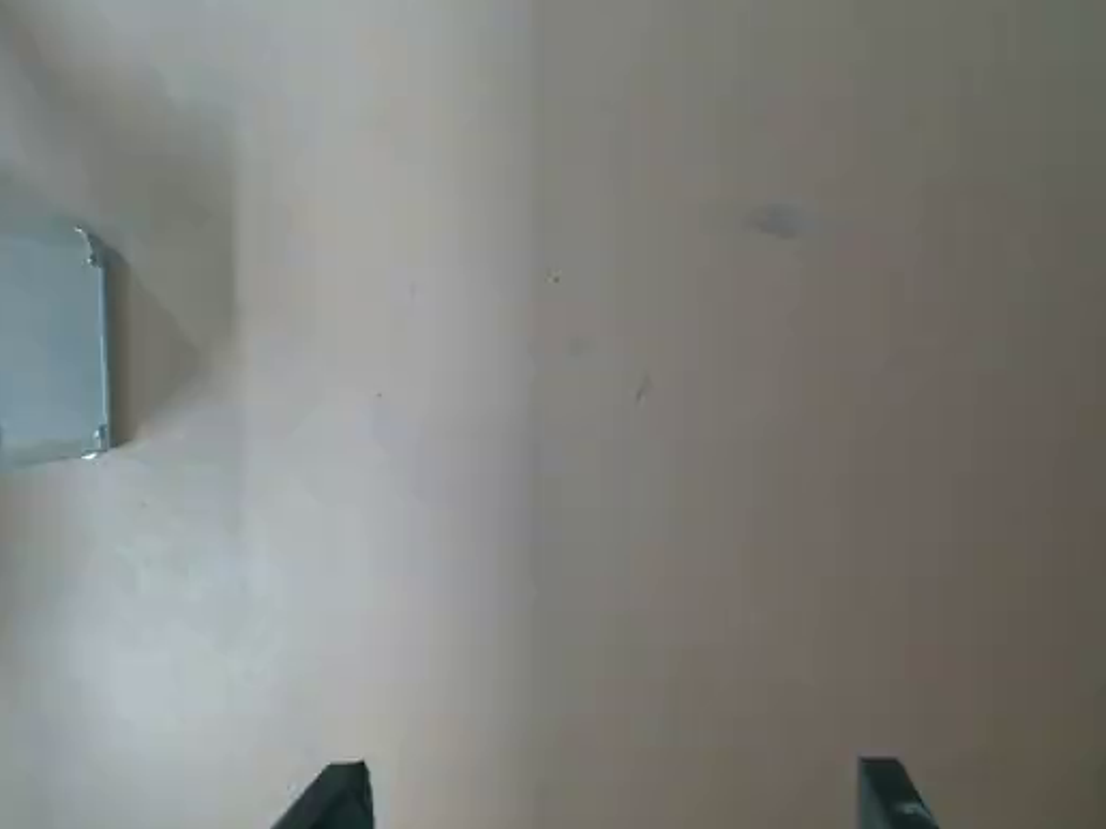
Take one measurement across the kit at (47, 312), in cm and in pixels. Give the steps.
Physical size ≈ 15.7 cm
Edges: (47, 219), (47, 461)
Size in the image = 461 - 219 = 242 px
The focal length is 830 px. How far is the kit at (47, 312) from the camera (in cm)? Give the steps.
Depth = focal length * physical size / size in the image = 830 * 15.7 / 242 = 53.8 cm
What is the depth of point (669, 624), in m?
0.629
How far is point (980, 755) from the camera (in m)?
0.641
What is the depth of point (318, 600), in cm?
62.7
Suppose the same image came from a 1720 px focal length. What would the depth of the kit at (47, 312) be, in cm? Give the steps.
Depth = focal length * physical size / size in the image = 1720 * 15.7 / 242 = 111.6 cm
